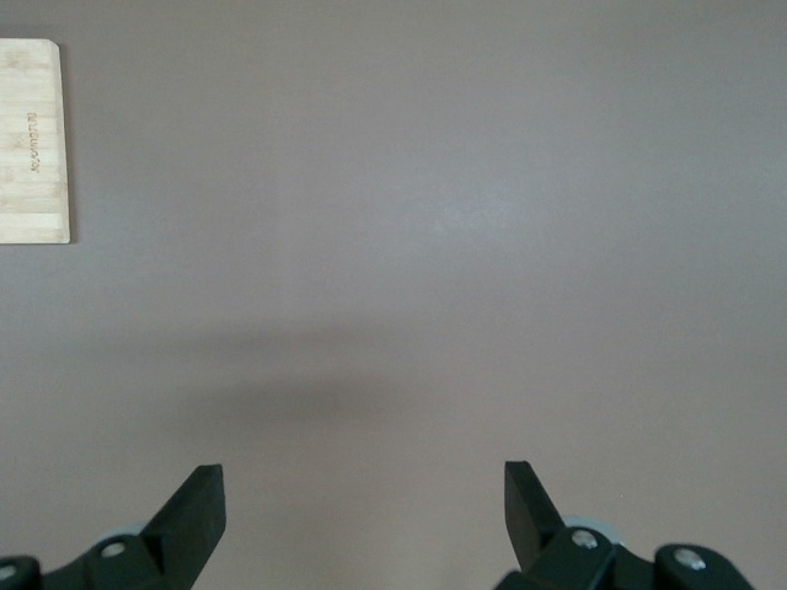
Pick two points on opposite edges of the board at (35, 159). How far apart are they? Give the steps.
Physical size ≈ 24.0 cm
Edge pixels: (35, 39), (35, 242)
Size in pixels = 242 - 39 = 203 px
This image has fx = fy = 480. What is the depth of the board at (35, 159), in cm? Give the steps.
Depth = focal length * physical size / size in pixels = 480 * 24.0 / 203 = 56.7 cm
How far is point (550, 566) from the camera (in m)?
0.10
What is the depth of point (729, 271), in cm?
60.0
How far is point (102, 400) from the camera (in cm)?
60.7
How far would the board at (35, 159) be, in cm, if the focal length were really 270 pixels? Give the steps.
Depth = focal length * physical size / size in pixels = 270 * 24.0 / 203 = 31.9 cm
